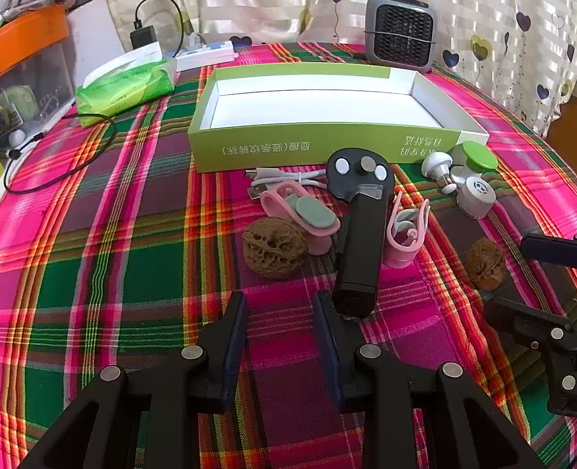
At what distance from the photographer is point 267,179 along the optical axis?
16.8 centimetres

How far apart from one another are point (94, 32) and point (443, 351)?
0.71 metres

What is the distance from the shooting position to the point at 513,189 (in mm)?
188

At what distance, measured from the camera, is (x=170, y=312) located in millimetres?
126

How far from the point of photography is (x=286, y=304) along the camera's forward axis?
5.11 inches

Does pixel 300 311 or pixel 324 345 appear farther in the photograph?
pixel 300 311

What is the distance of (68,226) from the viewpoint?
162mm

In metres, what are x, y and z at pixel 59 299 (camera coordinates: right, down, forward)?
(-0.144, 0.042, 0.125)

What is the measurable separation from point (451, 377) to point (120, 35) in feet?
2.15

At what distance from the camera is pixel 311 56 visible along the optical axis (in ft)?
1.32

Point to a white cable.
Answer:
(280, 177)

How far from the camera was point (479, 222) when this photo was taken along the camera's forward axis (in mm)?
164

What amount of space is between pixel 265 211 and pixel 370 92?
0.22 meters

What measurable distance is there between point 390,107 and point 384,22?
0.20 metres

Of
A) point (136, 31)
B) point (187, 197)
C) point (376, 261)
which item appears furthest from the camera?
point (136, 31)

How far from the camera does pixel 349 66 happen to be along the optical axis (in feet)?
0.85

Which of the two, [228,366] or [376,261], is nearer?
[228,366]

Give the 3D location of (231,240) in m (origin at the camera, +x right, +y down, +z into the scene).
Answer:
(-0.033, 0.003, 0.154)
